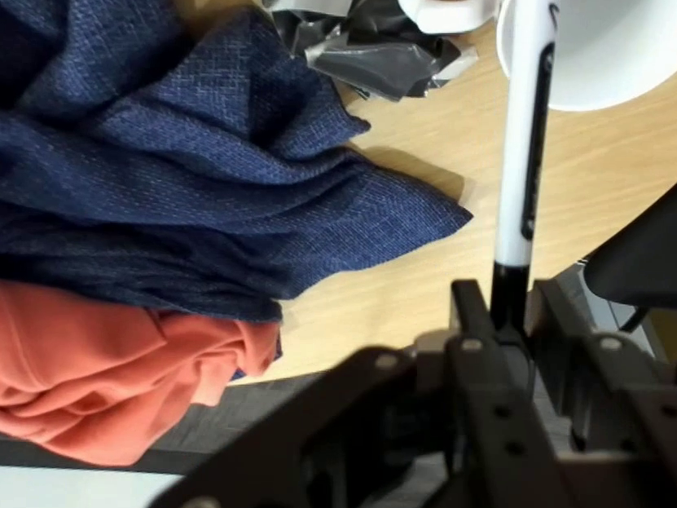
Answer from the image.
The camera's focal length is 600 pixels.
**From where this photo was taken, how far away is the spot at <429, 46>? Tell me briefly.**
Looks like 31.4 cm.

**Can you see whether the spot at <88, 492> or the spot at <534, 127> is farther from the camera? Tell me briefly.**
the spot at <88, 492>

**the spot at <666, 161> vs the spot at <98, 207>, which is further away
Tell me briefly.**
The spot at <666, 161> is farther.

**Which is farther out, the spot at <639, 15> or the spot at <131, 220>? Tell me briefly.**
Looks like the spot at <131, 220>.

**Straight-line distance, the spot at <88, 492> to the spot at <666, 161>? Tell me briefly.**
Close to 270.7 cm.

